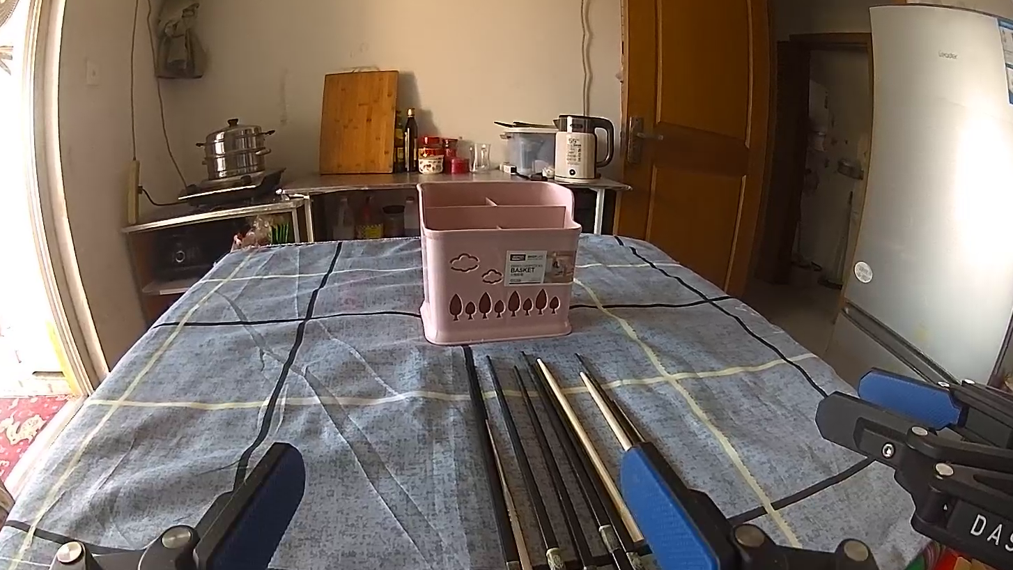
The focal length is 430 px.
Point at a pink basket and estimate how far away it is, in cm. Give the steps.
Pixel: (498, 244)
Edges: (423, 263), (575, 259)
Size in the image = √((575 - 423)² + (263 - 259)²) = 152 px
True size ≈ 14.3 cm
Depth = focal length · true size / size in the image = 430 · 14.3 / 152 = 40.5 cm
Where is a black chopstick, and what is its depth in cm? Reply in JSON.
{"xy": [557, 561], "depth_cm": 19.3}
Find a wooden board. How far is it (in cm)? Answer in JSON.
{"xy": [359, 102], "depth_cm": 152.2}
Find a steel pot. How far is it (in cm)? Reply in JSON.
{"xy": [235, 149], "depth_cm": 128.1}
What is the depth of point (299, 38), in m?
1.40
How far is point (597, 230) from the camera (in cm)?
146.1
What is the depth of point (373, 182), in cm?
136.8
